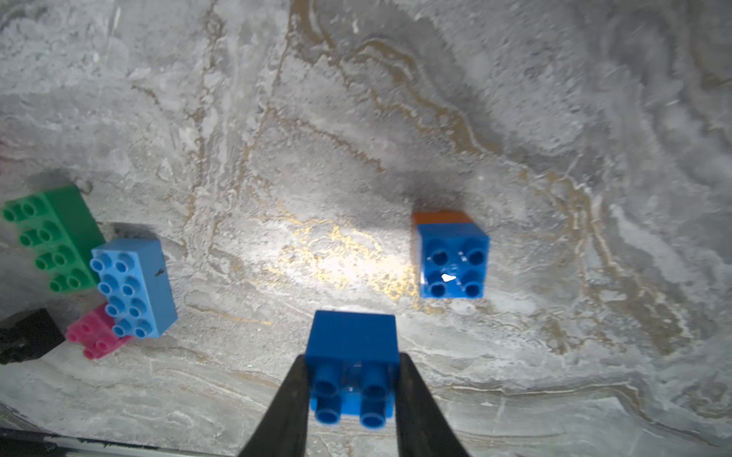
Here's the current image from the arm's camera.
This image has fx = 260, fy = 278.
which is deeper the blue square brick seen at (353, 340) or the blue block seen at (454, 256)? the blue block
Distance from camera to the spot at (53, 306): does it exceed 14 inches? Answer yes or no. no
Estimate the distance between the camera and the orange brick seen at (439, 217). 5.9 inches
